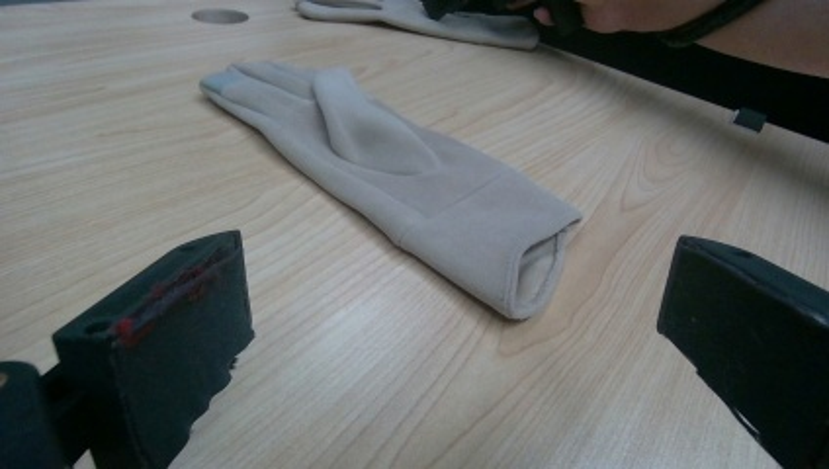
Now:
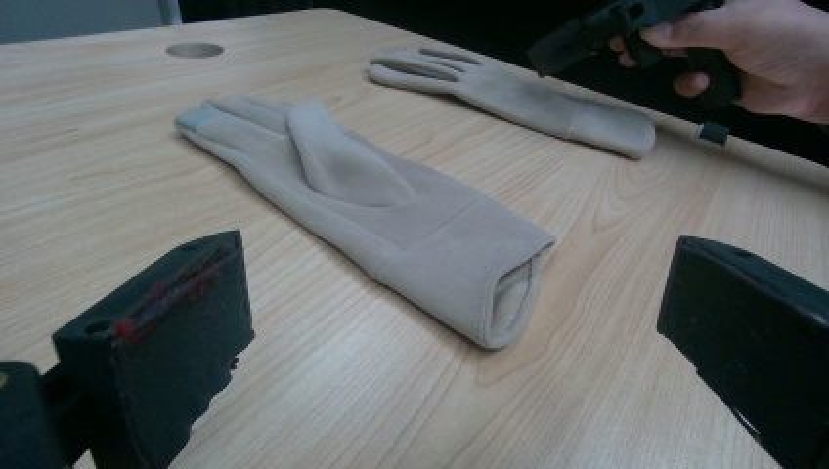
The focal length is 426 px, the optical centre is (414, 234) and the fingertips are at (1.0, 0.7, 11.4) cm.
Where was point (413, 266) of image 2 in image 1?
[437, 235]
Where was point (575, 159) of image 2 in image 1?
[604, 139]
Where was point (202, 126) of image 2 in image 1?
[227, 89]
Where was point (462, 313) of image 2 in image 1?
[486, 283]
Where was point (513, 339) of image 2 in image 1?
[537, 311]
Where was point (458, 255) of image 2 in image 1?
[484, 226]
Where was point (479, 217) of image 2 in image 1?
[506, 190]
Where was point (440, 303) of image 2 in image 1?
[464, 273]
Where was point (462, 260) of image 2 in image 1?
[487, 231]
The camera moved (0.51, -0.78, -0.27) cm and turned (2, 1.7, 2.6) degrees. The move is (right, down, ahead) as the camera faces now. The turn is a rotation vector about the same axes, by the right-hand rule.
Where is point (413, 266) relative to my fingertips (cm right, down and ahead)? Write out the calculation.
In image 1: (437, 235)
Lens distortion: small
Corrected for the turn = (437, 235) rotated by (-2, -1.7, -2.6) degrees = (425, 249)
Parallax in y = 249 - 266 = -17 px
Pixels from centre = 249 - 234 = 15 px
Depth = (focal length * move down - pixels from centre * move ahead) / parallax = (426 * (-0.78) - 15 * (-0.27)) / (-17) = (-332.28 - (-4.05)) / (-17) = -328.23 / (-17) = 19.3 cm
Right of the camera = (x - centre x) * depth / focal length = (413 - 414) * 19.3 / 426 = 0.0 cm
Down from the camera = (y - centre y) * depth / focal length = (266 - 234) * 19.3 / 426 = 1.4 cm
Offset = (right, down, depth) - fingertips = (0.0, 1.4, 19.3) - (1.0, 0.7, 11.4) = (-1.0, 0.7, 7.9) cm
If I closed now, would that point be between the fingertips? no
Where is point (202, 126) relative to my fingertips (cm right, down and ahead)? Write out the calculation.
In image 1: (227, 89)
Lens distortion: small
Corrected for the turn = (227, 89) rotated by (-2, -1.7, -2.6) degrees = (208, 112)
Parallax in y = 112 - 126 = -14 px
Pixels from centre = 112 - 234 = -122 px
Depth = (focal length * move down - pixels from centre * move ahead) / parallax = (426 * (-0.78) - (-122) * (-0.27)) / (-14) = (-332.28 - 32.94) / (-14) = -365.22 / (-14) = 26.1 cm
Right of the camera = (x - centre x) * depth / focal length = (202 - 414) * 26.1 / 426 = -13.0 cm
Down from the camera = (y - centre y) * depth / focal length = (126 - 234) * 26.1 / 426 = -6.6 cm
Offset = (right, down, depth) - fingertips = (-13.0, -6.6, 26.1) - (1.0, 0.7, 11.4) = (-14.0, -7.3, 14.7) cm
If I closed now, would that point be between the fingertips? no
